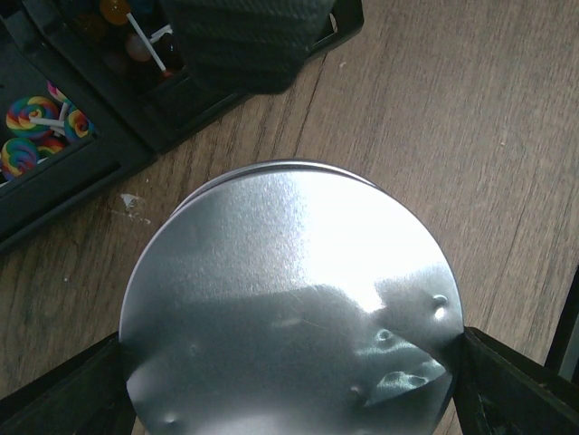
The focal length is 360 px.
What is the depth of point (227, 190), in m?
0.078
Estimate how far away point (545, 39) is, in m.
0.201
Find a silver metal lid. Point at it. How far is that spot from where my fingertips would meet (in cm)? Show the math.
Where the fingertips would meet: pixel (295, 350), depth ≈ 9.5 cm
Silver metal lid: pixel (292, 304), depth ≈ 8.0 cm
Forward = object depth − fingertip depth = 8.0 − 9.5 = -1.5 cm
Right of the fingertips ≈ -0.1 cm
Down from the fingertips ≈ -1.6 cm
Straight-line distance = √(forward² + right² + down²) = √((-1.5)² + (-0.1)² + (-1.6)²) = 2.2 cm
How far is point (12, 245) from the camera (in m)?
0.176
